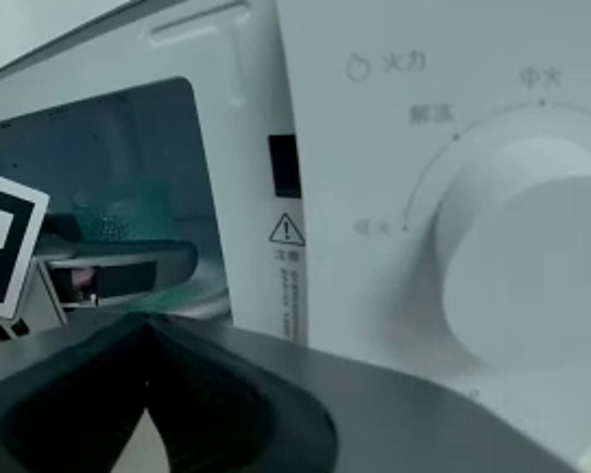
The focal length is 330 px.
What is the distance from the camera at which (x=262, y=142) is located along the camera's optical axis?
109 mm

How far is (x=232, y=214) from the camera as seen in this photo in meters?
0.129

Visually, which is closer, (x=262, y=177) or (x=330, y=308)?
(x=330, y=308)

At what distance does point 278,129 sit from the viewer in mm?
104

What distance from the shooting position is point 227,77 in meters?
0.099

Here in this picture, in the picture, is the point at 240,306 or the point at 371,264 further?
the point at 240,306

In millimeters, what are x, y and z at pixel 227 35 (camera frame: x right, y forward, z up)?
(-18, 91, 62)

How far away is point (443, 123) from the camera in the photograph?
6.0 centimetres

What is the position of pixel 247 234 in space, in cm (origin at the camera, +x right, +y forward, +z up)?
(-1.8, 13.2, 0.1)

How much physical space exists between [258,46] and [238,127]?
2.8cm

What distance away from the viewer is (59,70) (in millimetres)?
113

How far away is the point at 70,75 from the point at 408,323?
0.159m

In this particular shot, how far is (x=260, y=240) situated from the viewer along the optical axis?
0.132m

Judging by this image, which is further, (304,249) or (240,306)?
(240,306)

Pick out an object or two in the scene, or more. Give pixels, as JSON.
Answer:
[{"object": "dial", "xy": [548, 238]}]

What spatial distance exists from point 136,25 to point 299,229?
9.7cm

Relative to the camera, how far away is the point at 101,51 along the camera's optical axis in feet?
0.337
